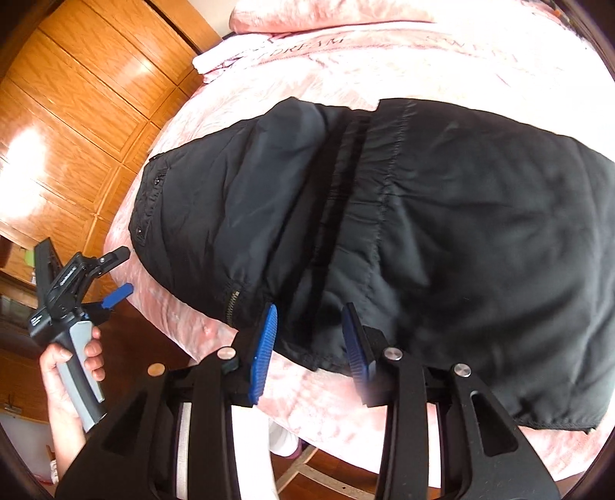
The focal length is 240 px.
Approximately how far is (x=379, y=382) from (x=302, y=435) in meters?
0.147

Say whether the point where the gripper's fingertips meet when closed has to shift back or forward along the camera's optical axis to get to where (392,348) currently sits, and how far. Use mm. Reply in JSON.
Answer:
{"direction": "back", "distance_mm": 51}

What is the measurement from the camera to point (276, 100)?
1.080 feet

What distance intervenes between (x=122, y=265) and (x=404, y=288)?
502mm

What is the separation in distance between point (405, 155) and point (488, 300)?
4.10 inches

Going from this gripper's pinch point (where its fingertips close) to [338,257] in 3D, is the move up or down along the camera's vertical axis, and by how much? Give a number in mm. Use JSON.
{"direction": "up", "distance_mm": 33}

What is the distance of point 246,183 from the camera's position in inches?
8.52

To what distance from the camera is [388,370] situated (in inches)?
2.81

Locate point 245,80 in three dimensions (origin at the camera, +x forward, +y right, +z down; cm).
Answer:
(42.5, -14.8, -40.1)

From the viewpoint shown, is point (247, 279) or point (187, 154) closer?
point (247, 279)

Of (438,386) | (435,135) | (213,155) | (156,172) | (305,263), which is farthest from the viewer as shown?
(156,172)

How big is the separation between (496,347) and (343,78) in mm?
376

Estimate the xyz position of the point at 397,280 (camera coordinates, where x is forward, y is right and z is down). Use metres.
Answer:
(0.130, 0.051, 0.016)

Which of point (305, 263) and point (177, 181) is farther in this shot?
point (177, 181)

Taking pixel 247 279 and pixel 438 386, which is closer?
pixel 438 386

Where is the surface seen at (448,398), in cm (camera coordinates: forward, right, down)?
(5.9, 4.8, 5.0)

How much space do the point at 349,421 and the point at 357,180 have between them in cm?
17.9

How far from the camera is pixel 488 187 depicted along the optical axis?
108mm

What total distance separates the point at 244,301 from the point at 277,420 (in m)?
0.115

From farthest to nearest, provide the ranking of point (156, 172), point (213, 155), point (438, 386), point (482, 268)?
point (156, 172) → point (213, 155) → point (482, 268) → point (438, 386)

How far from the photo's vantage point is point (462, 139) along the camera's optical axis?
0.117 metres

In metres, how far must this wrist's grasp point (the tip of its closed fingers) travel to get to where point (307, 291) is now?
0.033

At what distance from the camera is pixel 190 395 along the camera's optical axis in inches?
2.50

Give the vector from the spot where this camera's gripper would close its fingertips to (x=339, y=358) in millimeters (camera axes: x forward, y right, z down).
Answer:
(10, 18, 31)

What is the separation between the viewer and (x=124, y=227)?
1.424 ft

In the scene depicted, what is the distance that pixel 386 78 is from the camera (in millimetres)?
250

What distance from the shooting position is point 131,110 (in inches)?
40.32
